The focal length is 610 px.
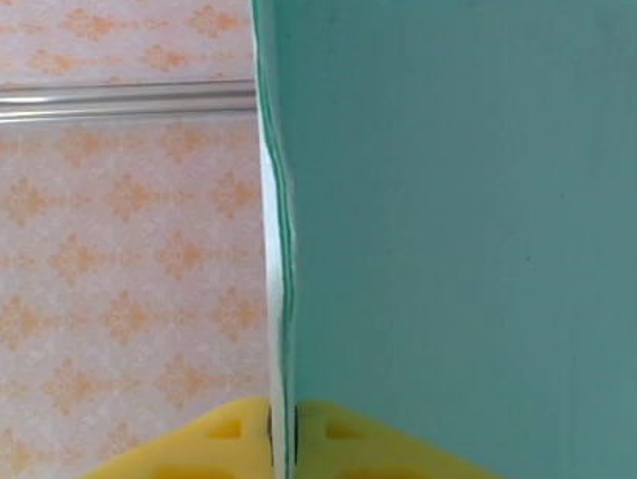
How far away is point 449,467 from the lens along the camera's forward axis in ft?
0.24

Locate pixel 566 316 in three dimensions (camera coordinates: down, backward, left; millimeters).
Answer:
(15, -122, -48)

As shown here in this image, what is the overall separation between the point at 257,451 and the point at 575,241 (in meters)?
0.08

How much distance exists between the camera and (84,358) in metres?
0.67

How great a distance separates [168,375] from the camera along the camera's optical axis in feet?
2.22

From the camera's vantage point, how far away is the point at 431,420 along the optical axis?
0.11 meters

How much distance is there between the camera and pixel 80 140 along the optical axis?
723 mm

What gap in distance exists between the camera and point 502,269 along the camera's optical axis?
11.6 centimetres

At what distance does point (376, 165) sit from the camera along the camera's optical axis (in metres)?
0.11

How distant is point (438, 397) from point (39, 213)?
27.10 inches

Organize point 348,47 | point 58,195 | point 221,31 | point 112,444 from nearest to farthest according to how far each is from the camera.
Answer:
point 348,47 < point 221,31 < point 112,444 < point 58,195

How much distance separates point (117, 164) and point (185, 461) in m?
0.70

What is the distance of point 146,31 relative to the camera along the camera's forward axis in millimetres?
604

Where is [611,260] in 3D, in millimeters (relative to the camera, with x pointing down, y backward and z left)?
(4, -125, -59)

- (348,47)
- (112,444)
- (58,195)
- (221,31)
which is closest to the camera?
(348,47)

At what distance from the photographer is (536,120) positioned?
4.66 inches

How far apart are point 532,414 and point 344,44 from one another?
79mm

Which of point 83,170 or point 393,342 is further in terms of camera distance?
point 83,170

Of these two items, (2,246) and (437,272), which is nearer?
(437,272)

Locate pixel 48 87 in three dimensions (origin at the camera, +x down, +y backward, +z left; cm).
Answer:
(-18.1, -70.2, 32.3)

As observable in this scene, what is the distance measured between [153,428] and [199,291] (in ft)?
0.51

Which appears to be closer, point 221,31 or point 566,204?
point 566,204

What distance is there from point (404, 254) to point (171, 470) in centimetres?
5.6
